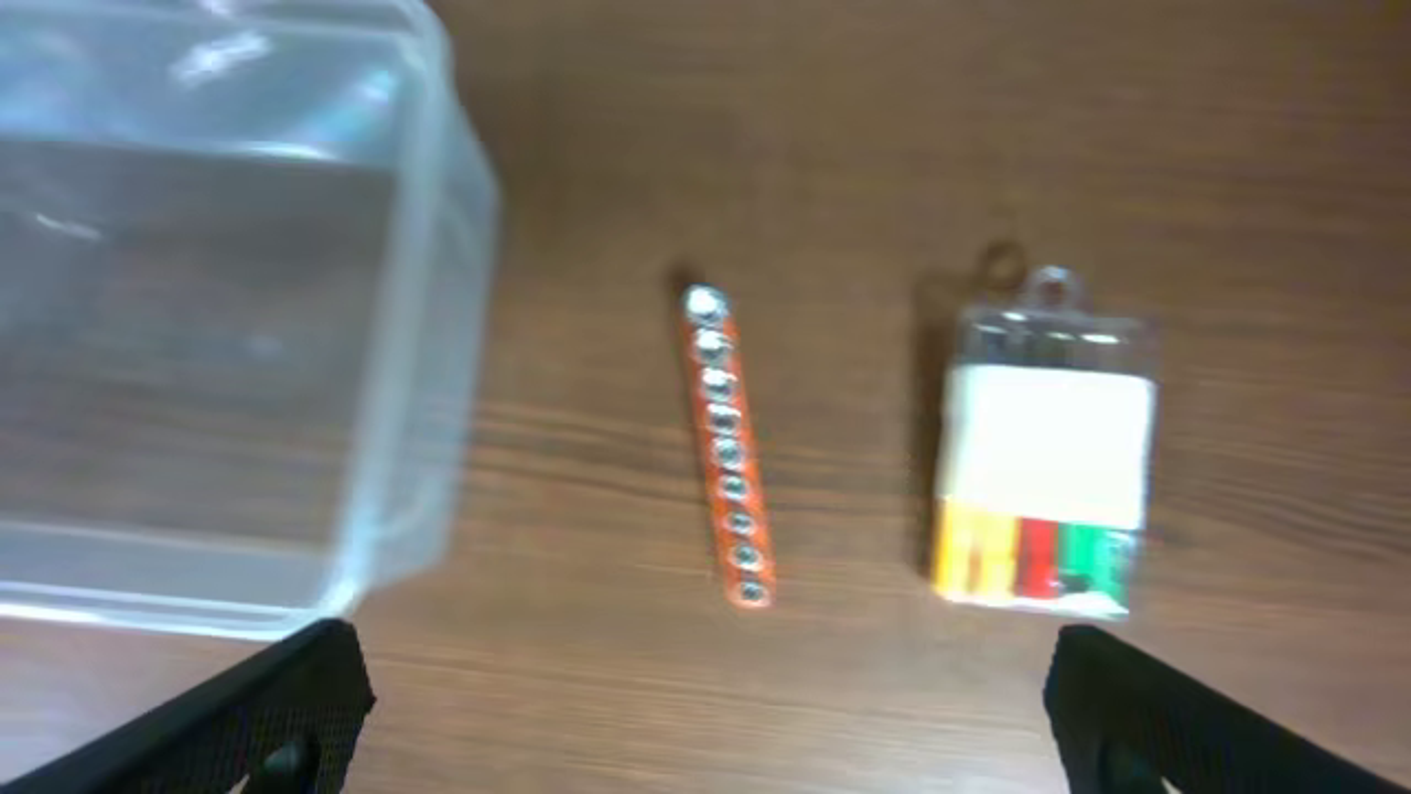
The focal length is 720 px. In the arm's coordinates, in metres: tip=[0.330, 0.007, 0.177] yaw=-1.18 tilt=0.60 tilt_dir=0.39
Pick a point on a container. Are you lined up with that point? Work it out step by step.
Container: pixel (248, 184)
Going straight down, the gripper lands at: (700, 568)
Error right in the image ≈ -0.196 m
Error up in the image ≈ 0.157 m
Image right, in the arm's axes = (cos(yaw), sin(yaw)) = (cos(-1.18), sin(-1.18)) = (0.381, -0.925)
Image up, in the arm's axes = (-sin(yaw), cos(yaw)) = (0.925, 0.381)
Move = error right × image right + error up × image up = -0.196 × (0.381, -0.925) + 0.157 × (0.925, 0.381) = (0.071, 0.241) m
Goal = tip + move = (0.330, 0.007) + (0.071, 0.241) = (0.401, 0.248) m
Length of the move = √(0.071² + 0.241²) = 0.251 m
Lined up (within 0.02 m)? 0.251 ≥ 0.02, so no
